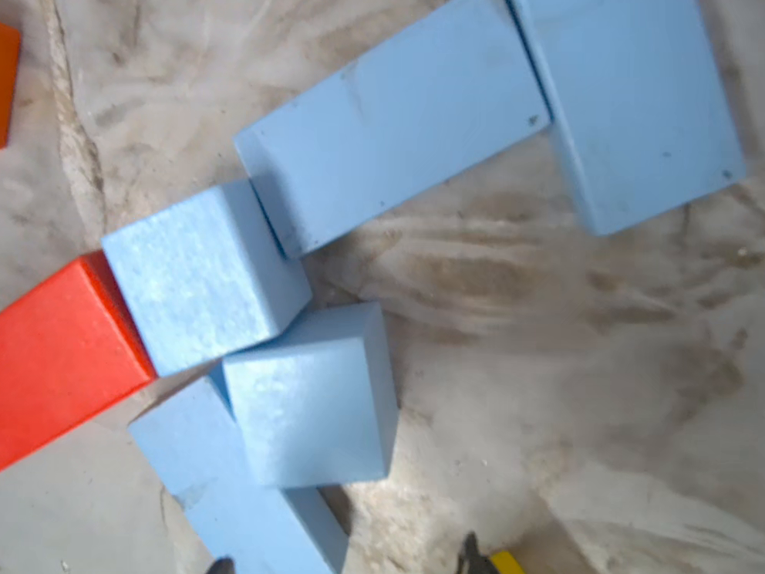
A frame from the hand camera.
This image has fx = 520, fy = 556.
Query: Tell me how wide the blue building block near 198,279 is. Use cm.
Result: approximately 3.3 centimetres
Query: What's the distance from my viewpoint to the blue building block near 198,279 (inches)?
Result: approximately 4.1 inches
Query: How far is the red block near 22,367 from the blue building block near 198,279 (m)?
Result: approximately 0.048 metres
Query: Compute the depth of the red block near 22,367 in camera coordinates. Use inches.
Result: approximately 4.5 inches
